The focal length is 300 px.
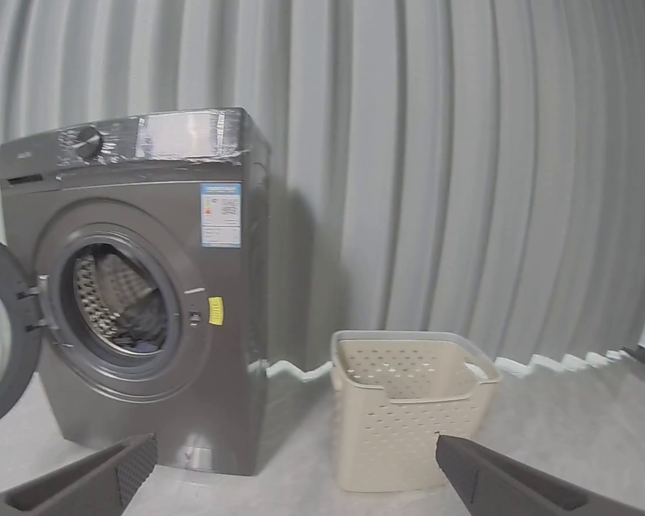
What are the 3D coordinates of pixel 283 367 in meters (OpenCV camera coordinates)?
(-0.153, 0.445, 1.164)

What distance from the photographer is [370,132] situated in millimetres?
1028

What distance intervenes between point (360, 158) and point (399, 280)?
0.478 meters

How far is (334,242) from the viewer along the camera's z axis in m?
1.106

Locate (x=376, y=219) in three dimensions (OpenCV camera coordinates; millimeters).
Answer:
(197, -142, 1096)

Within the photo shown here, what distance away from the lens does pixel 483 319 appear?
1.220m

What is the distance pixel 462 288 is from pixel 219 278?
3.306 ft

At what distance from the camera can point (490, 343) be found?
4.077ft

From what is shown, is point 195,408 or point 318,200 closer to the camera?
point 195,408

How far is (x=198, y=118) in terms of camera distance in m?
0.466

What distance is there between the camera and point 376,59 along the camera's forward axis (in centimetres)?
96.3

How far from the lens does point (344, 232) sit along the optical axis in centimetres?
111.2

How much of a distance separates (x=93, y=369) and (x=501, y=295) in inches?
57.69

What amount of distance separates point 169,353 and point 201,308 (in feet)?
0.445

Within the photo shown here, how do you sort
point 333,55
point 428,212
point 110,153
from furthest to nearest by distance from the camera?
point 428,212 > point 333,55 > point 110,153

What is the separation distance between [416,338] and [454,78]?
3.110 ft

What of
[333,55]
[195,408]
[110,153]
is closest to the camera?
[110,153]

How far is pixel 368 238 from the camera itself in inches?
43.77

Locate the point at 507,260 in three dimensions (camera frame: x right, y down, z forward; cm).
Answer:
(77.4, -0.3, 116.4)

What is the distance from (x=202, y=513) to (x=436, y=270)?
112.5 cm

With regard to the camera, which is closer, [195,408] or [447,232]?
[195,408]

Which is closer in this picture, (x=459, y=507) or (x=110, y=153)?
(x=110, y=153)

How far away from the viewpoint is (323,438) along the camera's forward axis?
83.0cm
